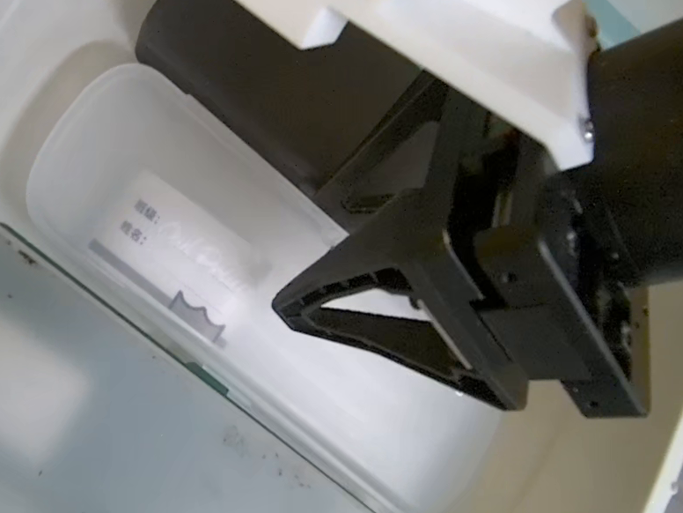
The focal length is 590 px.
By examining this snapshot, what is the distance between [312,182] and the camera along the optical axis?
0.803 ft

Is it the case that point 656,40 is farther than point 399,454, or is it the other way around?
point 399,454

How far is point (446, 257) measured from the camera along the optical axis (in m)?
0.154

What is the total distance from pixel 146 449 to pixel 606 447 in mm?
177

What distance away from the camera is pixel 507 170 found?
16.3cm

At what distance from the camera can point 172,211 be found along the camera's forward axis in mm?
238

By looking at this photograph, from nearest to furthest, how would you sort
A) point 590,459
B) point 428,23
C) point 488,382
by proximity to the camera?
1. point 428,23
2. point 488,382
3. point 590,459

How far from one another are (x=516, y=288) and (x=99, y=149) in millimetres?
160

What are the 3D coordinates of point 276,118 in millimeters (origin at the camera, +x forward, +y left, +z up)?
(239, 27, 51)

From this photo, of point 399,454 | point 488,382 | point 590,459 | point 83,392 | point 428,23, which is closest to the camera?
point 428,23

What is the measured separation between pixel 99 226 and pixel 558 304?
0.521ft

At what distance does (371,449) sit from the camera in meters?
0.275

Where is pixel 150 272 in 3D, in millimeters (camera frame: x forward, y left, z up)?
(230, 77, -6)

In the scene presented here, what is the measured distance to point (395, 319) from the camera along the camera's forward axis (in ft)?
0.682

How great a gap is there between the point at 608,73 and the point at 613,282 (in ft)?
0.153

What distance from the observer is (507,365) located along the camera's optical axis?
0.178m

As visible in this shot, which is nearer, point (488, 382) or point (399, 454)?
point (488, 382)

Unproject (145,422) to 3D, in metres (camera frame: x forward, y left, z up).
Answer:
(0.178, 0.062, -0.050)

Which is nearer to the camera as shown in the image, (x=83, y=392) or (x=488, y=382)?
(x=83, y=392)

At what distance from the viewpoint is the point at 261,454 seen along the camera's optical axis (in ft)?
0.650

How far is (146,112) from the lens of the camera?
236 millimetres

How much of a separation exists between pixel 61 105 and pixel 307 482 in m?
0.164

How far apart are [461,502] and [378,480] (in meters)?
0.037
